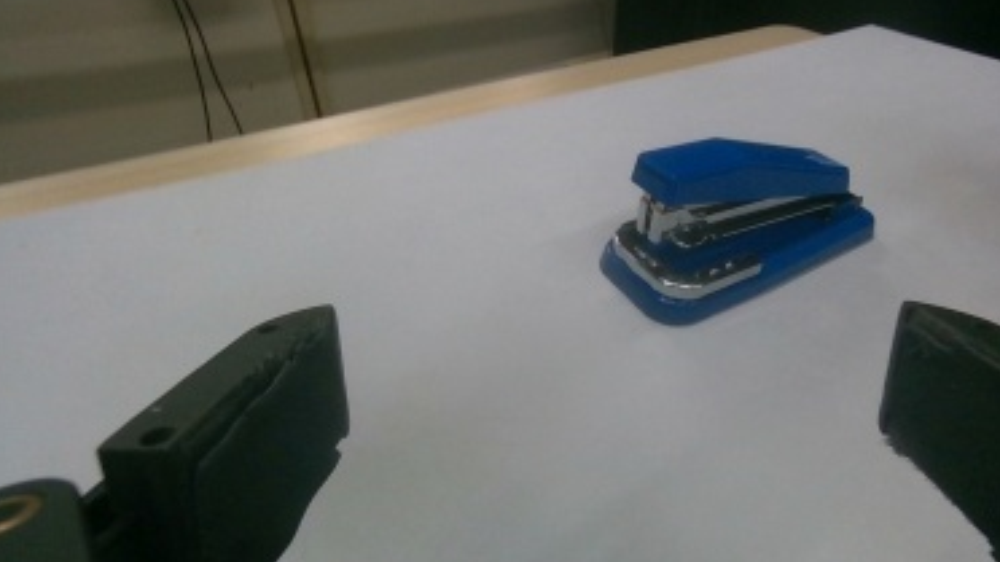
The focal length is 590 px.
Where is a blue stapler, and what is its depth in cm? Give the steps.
Position in the image: (748, 213)
Edge pixels: (606, 270), (830, 158)
Size in pixels = sqrt((830 - 606)^2 + (270 - 158)^2) = 250 px
Real size ≈ 11.2 cm
Depth = focal length * real size / size in pixels = 590 * 11.2 / 250 = 26.4 cm
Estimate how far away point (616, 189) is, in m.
0.319
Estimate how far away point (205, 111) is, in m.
1.235
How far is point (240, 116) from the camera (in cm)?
130.6
